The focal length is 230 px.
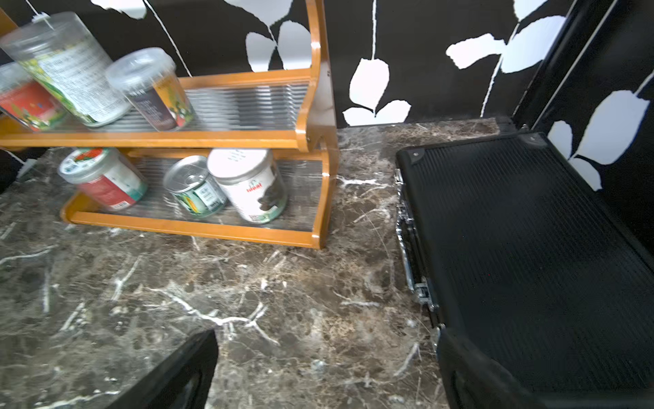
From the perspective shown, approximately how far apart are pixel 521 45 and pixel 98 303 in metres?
0.771

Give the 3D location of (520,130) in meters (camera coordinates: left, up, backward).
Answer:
(-0.394, 0.149, -0.458)

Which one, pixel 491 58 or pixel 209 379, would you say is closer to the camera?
pixel 209 379

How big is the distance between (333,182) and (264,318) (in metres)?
0.215

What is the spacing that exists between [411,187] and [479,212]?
0.081m

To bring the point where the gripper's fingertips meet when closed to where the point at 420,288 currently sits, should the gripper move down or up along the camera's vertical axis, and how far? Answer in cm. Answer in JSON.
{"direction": "down", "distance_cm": 3.0}

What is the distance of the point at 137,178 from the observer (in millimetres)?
424

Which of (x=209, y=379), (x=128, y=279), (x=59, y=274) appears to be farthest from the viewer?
(x=59, y=274)

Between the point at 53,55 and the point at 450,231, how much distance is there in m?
0.496

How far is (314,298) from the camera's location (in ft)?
0.994

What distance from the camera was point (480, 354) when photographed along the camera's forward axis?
3.03 inches

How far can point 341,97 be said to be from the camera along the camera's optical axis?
0.479 metres

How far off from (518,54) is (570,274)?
1.184 ft

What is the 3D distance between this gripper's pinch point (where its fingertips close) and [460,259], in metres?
0.209

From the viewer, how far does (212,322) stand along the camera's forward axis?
30.4cm

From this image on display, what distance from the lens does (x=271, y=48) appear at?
16.70 inches

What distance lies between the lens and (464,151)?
325mm

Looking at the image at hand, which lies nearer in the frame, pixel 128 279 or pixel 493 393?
pixel 493 393

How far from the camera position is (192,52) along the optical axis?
17.40 inches

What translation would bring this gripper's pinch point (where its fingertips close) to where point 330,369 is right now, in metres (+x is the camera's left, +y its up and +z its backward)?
(-0.006, -0.116, -0.163)

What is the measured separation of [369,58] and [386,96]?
3.07 inches

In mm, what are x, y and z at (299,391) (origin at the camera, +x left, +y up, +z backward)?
(27, -185, -251)

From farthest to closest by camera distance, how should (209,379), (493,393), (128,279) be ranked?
(128,279) > (209,379) > (493,393)

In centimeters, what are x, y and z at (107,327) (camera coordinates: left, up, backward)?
(30.5, -15.4, -32.1)

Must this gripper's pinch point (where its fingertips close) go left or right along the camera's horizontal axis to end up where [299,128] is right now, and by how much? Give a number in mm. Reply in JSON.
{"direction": "left", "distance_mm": 26}

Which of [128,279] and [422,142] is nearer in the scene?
[128,279]

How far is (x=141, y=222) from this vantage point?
0.394 metres
